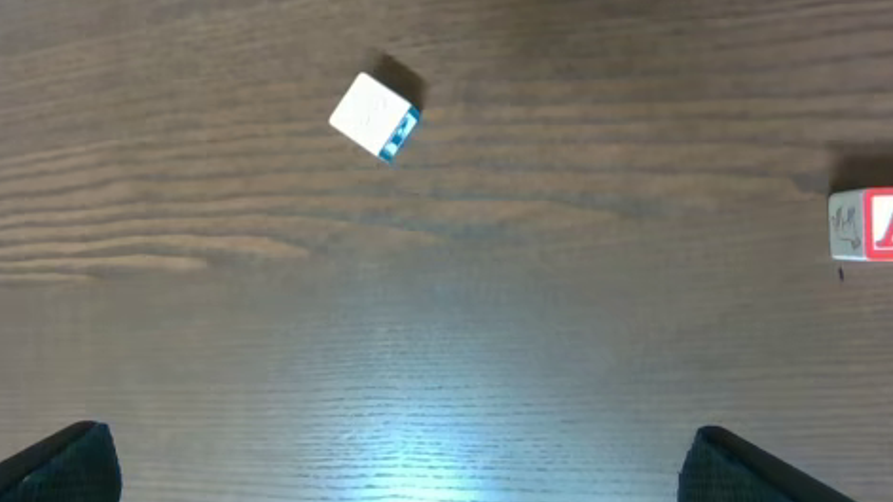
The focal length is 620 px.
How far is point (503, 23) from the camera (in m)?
0.31
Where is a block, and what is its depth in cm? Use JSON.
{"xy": [374, 116], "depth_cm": 29.6}
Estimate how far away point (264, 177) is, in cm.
34.1
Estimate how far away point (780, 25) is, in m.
0.29
